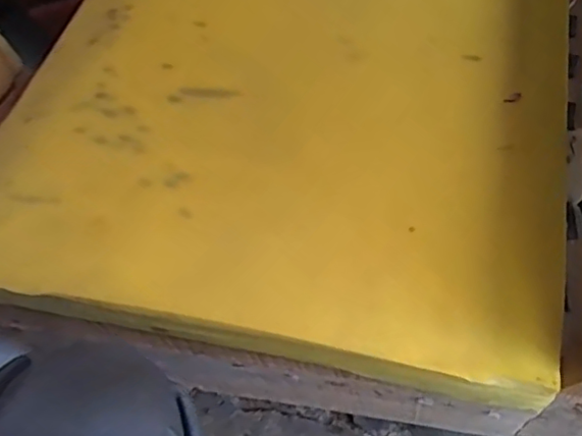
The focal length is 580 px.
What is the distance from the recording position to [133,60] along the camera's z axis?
54.2 cm

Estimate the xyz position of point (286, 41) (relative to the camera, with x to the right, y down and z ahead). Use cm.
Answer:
(-0.4, -16.7, 54.8)

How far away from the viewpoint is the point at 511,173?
475 mm

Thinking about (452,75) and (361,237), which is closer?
(361,237)

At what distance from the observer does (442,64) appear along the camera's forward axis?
0.526 metres

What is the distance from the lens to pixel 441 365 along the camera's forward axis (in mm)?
409

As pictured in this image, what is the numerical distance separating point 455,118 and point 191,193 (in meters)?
0.232

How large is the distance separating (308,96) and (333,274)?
16.7 cm

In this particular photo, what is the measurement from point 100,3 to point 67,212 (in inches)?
8.96

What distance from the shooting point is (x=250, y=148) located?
0.499 meters

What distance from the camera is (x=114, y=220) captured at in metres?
0.477

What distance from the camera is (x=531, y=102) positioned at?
0.501m

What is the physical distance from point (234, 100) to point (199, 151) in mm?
63

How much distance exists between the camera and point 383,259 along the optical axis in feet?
1.470

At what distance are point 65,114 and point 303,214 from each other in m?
0.216

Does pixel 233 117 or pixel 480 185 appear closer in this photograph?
pixel 480 185

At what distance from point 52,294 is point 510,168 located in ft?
1.166

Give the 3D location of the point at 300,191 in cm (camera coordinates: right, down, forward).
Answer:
(0.9, -2.3, 47.7)

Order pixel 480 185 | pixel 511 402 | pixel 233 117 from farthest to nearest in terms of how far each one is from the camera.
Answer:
pixel 233 117, pixel 480 185, pixel 511 402

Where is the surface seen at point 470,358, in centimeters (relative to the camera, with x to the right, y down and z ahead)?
(12.6, 9.8, 40.9)

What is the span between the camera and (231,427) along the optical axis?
70.0 centimetres

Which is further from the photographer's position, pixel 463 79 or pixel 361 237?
pixel 463 79

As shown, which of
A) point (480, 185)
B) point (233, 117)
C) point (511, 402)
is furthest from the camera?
point (233, 117)
